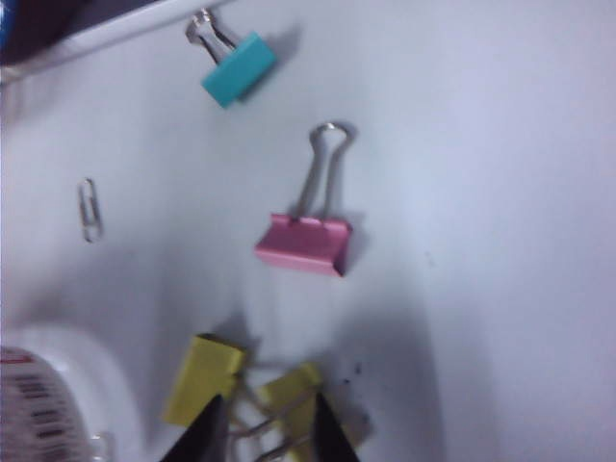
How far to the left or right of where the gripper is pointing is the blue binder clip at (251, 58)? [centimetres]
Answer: left by 1.4 centimetres
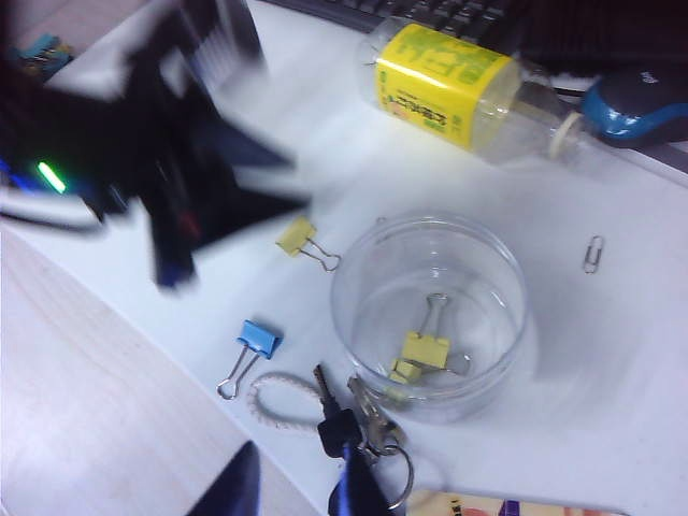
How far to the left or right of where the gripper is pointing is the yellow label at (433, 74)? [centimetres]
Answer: right by 5.9 centimetres
